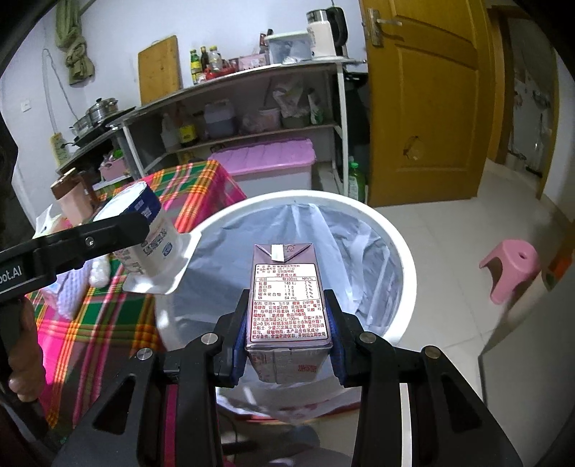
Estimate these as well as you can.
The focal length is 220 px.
**Question:** In this image, is the purple milk carton at x=288, y=302 over 0.071m away from the camera? Answer yes or no.
**Answer:** yes

**Question:** When you look at this photo, can you tell me which of the two, the surface at x=162, y=320 or the surface at x=440, y=87, is positioned farther away from the camera that took it?
**Answer:** The surface at x=440, y=87, by depth.

**Question:** How far does the surface at x=335, y=118 lie from the point of view of this shot, in m? Round it.
**Answer:** I'd say 1.03m.

**Question:** I'm trying to tell which is farther from the camera, the surface at x=148, y=233 or the surface at x=219, y=314.
**Answer:** That would be the surface at x=219, y=314.

**Question:** Please report the distance between the lens and the surface at x=452, y=339. Answer in m. Round it.
**Answer:** It's about 0.53m away.

